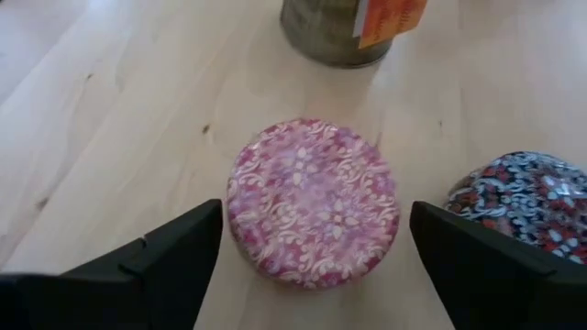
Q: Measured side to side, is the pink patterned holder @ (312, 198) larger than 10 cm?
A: no
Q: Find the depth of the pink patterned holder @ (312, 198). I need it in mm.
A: Looks like 102 mm.
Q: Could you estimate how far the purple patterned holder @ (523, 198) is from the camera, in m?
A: Estimated at 0.111 m.
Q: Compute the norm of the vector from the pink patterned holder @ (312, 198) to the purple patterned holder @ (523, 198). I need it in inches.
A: approx 3.2 in
